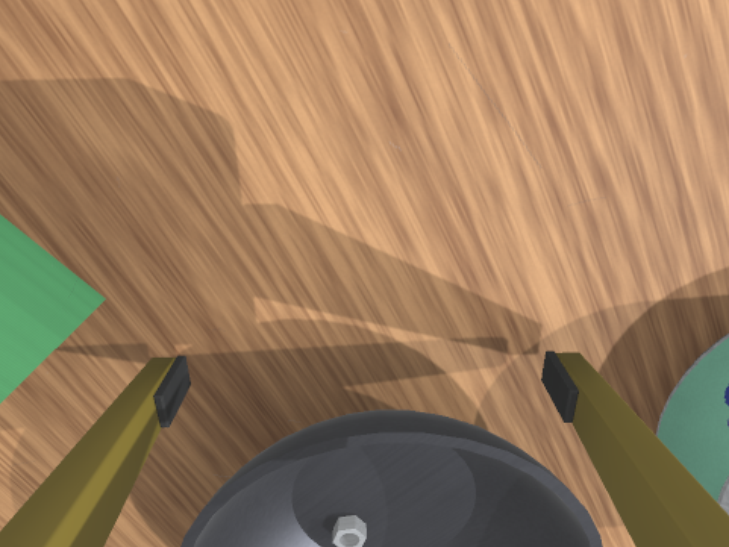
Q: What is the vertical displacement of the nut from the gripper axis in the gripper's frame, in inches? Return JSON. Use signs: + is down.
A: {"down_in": 2.4}
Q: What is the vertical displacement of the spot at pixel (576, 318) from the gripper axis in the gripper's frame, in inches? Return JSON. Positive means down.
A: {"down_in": -0.4}
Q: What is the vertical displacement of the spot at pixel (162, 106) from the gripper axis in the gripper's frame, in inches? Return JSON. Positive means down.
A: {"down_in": -2.6}
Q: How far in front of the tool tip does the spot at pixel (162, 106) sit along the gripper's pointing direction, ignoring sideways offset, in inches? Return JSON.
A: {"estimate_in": 0.3}
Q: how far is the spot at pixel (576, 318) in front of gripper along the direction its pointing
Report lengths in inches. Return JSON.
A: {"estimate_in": 0.3}
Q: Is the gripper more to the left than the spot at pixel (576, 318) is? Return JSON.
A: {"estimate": true}
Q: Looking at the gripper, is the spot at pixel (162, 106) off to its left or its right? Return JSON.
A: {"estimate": "left"}
